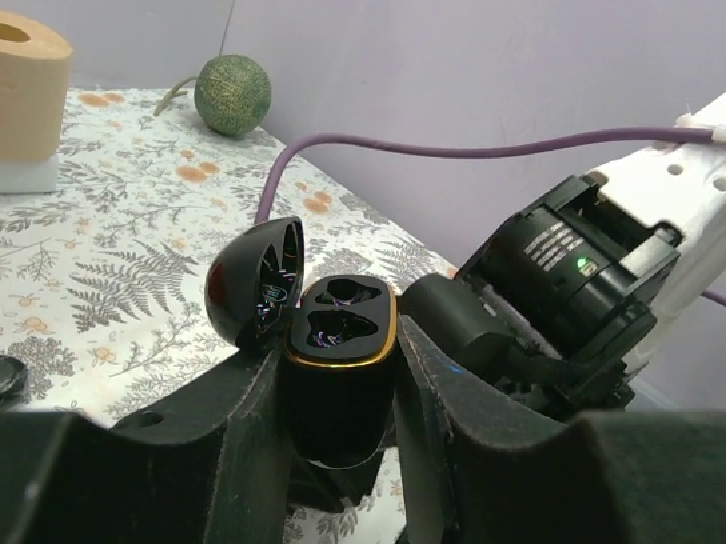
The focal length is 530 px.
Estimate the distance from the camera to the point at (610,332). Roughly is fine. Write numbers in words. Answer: Nine inches.
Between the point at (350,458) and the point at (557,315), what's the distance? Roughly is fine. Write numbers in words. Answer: Six inches.
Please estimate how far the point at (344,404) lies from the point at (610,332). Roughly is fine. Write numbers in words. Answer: Seven inches.
